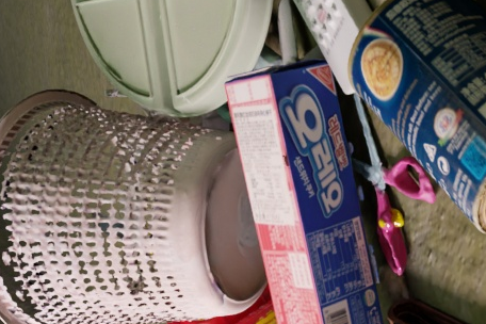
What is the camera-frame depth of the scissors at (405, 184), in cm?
65.3
